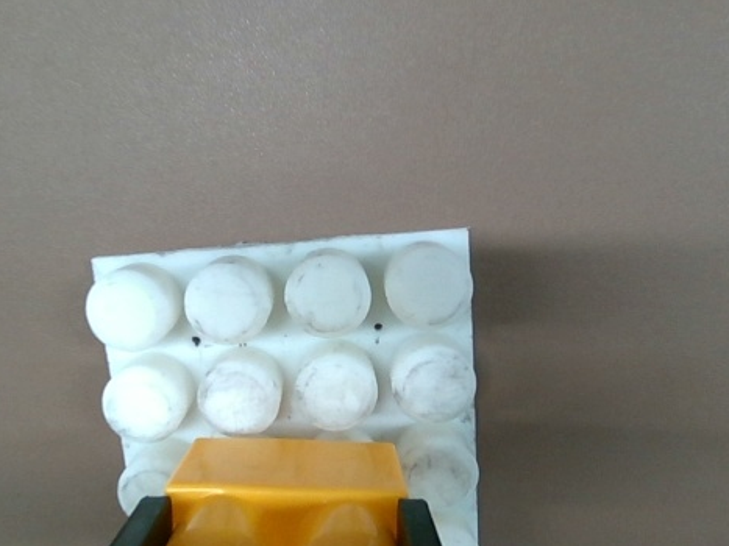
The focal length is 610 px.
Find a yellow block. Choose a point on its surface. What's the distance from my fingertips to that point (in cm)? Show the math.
Where the fingertips would meet: at (283, 528), depth: about 16.4 cm
Yellow block: at (280, 518), depth: about 15.1 cm
Ahead = object depth - fingertip depth = 15.1 - 16.4 = -1.3 cm
Right of the fingertips: about 0.0 cm
Down from the fingertips: about -0.8 cm
Distance = sqrt(ahead^2 + right^2 + down^2) = sqrt((-1.3)^2 + 0.0^2 + (-0.8)^2) = 1.5 cm
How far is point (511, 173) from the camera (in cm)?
20.3
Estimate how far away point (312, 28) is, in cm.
19.4
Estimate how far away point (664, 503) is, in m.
0.227
